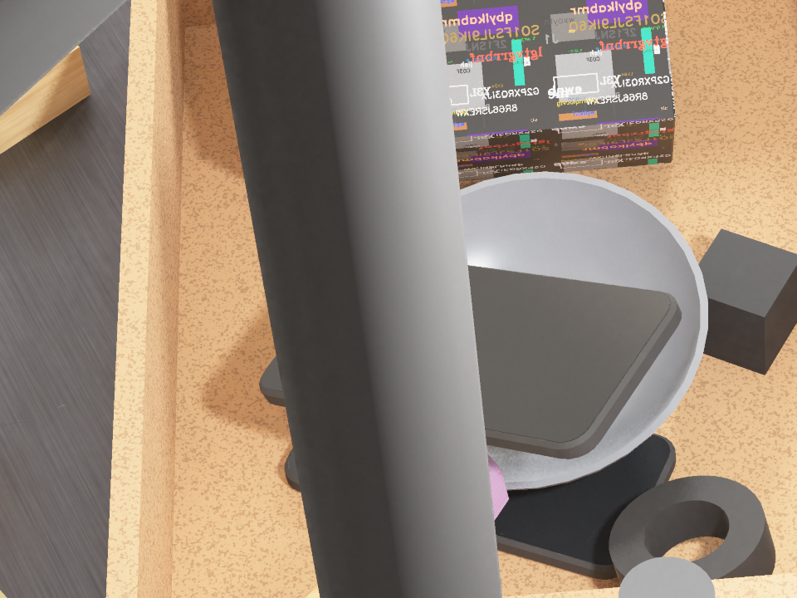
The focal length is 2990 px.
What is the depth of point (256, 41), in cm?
54.2
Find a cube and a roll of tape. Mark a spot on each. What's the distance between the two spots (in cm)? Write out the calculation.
Cube: pixel (748, 300), depth ~ 115.3 cm
Roll of tape: pixel (695, 517), depth ~ 110.3 cm
Gap in the image plane ~ 8.4 cm
Depth gap = 115.3 - 110.3 = 5.0 cm
Total distance = sqrt(gap in the image plane**2 + depth gap**2) = sqrt(8.4**2 + 5.0**2) = 9.8 cm
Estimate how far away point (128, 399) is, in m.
1.101
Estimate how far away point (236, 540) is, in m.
1.144
